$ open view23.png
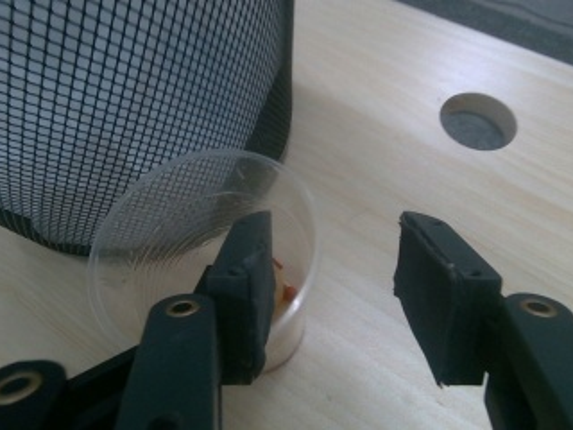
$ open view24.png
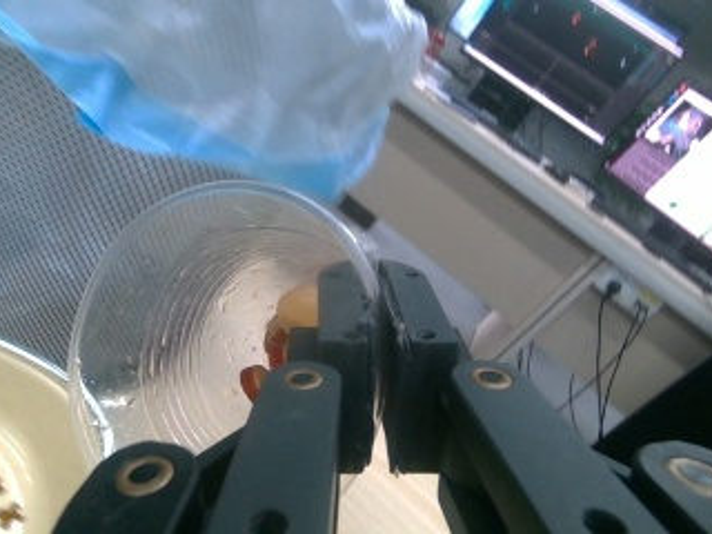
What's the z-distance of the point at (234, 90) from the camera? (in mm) 171 mm
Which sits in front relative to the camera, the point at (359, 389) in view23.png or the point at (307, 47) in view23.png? the point at (359, 389) in view23.png
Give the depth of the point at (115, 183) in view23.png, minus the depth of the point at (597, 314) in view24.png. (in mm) -1291 mm
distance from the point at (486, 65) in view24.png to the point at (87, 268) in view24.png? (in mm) 1727 mm
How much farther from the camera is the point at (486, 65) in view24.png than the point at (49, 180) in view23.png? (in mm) 1557 mm
